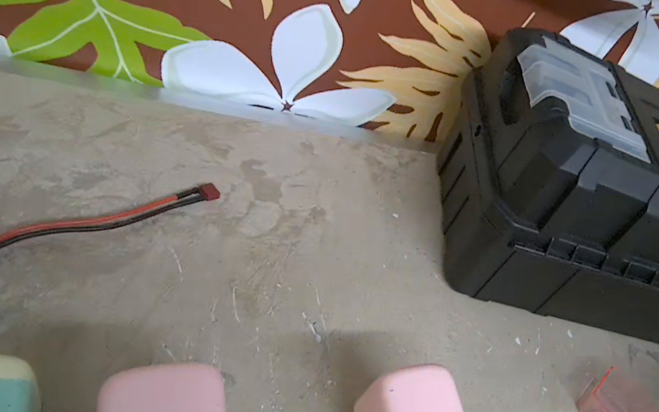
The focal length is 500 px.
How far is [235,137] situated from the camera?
0.499 metres

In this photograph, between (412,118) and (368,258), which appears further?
(412,118)

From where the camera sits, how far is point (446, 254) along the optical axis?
469 millimetres

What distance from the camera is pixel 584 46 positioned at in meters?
0.548

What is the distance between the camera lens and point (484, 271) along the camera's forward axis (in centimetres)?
41.9

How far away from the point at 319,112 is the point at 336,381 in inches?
11.96

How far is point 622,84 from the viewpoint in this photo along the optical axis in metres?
0.433

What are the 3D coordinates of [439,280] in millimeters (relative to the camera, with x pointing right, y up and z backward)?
(105, -66, -461)

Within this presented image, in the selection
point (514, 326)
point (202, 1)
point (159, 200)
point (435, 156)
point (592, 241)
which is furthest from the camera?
point (435, 156)

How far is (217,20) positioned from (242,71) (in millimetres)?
52

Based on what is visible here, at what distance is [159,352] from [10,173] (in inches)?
6.34

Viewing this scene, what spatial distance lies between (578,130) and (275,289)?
0.259 metres

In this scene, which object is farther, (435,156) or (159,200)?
(435,156)

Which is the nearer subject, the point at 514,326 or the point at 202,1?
the point at 514,326

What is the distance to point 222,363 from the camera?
1.179 feet

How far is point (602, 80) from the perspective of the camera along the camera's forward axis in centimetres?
42.1

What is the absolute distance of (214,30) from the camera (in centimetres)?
50.7

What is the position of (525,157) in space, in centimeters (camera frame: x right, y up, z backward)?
(14.9, 3.5, -36.1)

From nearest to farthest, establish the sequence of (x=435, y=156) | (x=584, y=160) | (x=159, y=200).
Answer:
1. (x=584, y=160)
2. (x=159, y=200)
3. (x=435, y=156)

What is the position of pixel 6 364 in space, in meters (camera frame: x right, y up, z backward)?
(-0.134, -0.066, -0.255)

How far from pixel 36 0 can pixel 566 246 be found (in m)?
0.462

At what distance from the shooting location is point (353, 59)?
539 mm

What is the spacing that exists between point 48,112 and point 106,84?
0.062 meters
